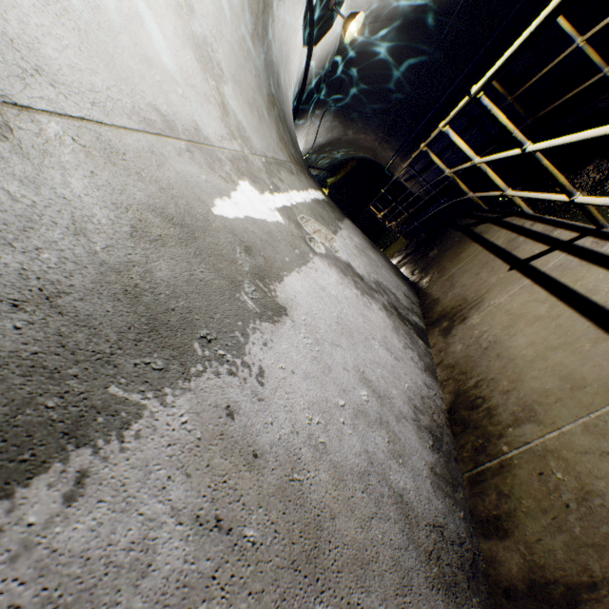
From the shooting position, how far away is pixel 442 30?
234 inches

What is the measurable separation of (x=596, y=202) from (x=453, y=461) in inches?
66.8

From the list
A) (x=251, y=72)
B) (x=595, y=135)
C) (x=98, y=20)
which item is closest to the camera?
(x=595, y=135)

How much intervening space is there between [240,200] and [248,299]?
870 mm

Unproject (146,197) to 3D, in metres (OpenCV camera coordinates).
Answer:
(-0.62, -0.42, 1.18)

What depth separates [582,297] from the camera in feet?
5.62

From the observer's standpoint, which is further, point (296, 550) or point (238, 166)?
point (238, 166)

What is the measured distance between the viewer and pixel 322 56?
5.70 metres

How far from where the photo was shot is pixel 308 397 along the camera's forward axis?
43.7 inches

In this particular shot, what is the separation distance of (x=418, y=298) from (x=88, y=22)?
360 cm

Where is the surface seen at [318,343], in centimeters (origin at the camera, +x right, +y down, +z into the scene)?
(6, 18, 141)

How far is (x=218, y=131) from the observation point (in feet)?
7.13

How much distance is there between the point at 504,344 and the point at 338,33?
6.37m

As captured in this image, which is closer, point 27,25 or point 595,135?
point 27,25

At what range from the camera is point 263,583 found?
622mm

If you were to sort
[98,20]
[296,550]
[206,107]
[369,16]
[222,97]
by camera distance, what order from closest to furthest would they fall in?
[296,550] < [98,20] < [206,107] < [222,97] < [369,16]

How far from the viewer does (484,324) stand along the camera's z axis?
2271 mm

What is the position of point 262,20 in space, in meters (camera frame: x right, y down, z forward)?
(-0.47, -3.16, 3.39)

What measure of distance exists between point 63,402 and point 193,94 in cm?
218

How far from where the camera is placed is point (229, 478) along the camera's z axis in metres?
0.72

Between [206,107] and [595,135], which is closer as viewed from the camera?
[595,135]

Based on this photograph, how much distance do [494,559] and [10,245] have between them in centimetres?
181

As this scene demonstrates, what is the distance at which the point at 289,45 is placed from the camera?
4.38 metres
